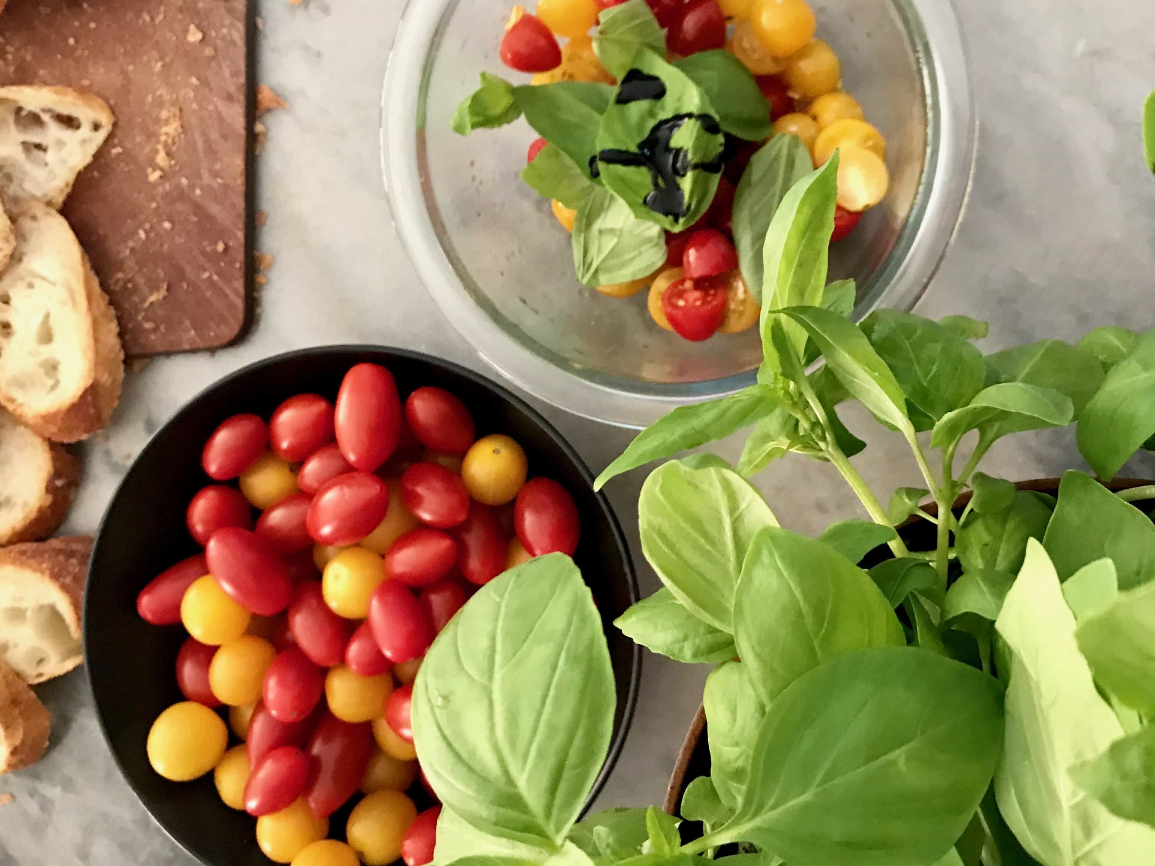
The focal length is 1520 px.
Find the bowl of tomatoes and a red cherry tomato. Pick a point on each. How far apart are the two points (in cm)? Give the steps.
Bowl of tomatoes: at (664, 110), depth ≈ 43.6 cm
Red cherry tomato: at (367, 416), depth ≈ 47.1 cm
Difference in the image plane ≈ 12.9 cm
Depth difference = 47.1 - 43.6 = 3.5 cm
Straight-line distance = sqrt(difference in the image plane^2 + depth difference^2) = sqrt(12.9^2 + 3.5^2) = 13.4 cm
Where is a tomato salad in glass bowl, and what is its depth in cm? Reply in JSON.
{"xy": [676, 126], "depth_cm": 43.3}
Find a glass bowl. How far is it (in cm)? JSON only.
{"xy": [514, 224], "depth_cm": 49.8}
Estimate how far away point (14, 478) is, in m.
0.517
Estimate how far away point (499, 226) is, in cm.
49.8
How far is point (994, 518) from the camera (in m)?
0.327
